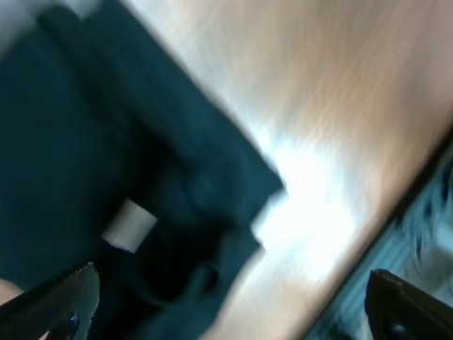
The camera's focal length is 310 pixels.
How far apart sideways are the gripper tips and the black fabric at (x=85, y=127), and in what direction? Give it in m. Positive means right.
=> -0.112
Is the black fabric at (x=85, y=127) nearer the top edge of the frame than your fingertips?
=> yes
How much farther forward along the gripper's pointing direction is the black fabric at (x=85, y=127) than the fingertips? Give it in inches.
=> 5.9
